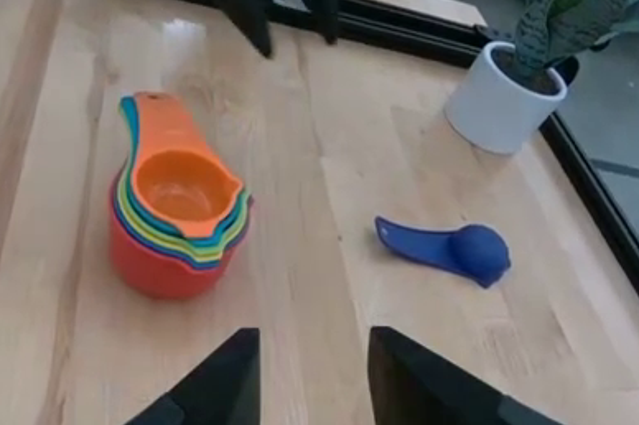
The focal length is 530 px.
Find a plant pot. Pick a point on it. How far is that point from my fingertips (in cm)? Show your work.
Where the fingertips would meet: pixel (312, 347), depth ≈ 10.9 cm
Plant pot: pixel (498, 112), depth ≈ 52.2 cm
Ahead = object depth − fingertip depth = 52.2 − 10.9 = 41.3 cm
Right of the fingertips ≈ 22.4 cm
Down from the fingertips ≈ -16.0 cm
Distance = √(ahead² + right² + down²) = √(41.3² + 22.4² + (-16.0)²) = 49.6 cm
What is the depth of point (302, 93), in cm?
52.1
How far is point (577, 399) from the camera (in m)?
0.39
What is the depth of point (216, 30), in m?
0.54
